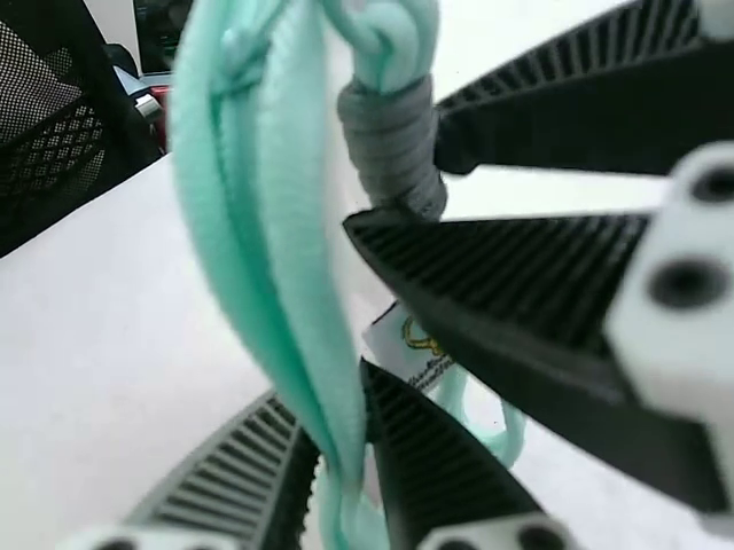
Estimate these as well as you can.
closest between the surface at x=156, y=418 and the surface at x=232, y=117:
the surface at x=232, y=117
true distance the surface at x=305, y=407 to the surface at x=321, y=447:
1.3 cm
depth at the surface at x=184, y=273:
33.6 cm
the surface at x=321, y=447 vs the surface at x=268, y=275 farther:
the surface at x=321, y=447
the surface at x=305, y=407 range from camera:
9.4 cm
